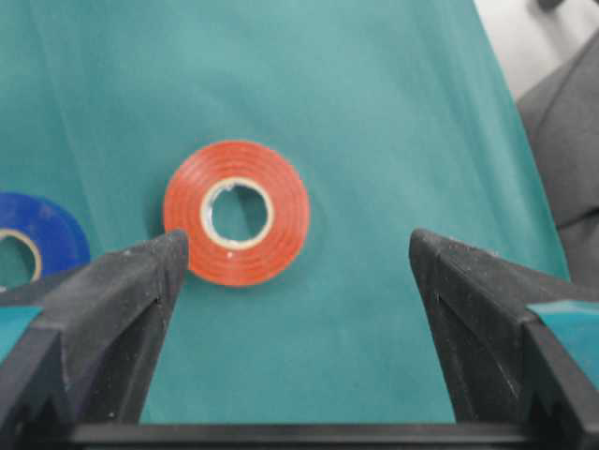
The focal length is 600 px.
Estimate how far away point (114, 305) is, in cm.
11.2
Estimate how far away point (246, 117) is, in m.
0.330
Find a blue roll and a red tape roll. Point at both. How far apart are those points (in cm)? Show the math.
Blue roll: pixel (36, 220), depth ≈ 30.9 cm
Red tape roll: pixel (219, 166), depth ≈ 31.2 cm
Gap across the image ≈ 9.9 cm
Depth gap = 31.2 - 30.9 = 0.3 cm
Distance = √(gap across the image² + depth gap²) = √(9.9² + 0.3²) = 9.9 cm
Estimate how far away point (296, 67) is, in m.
0.331
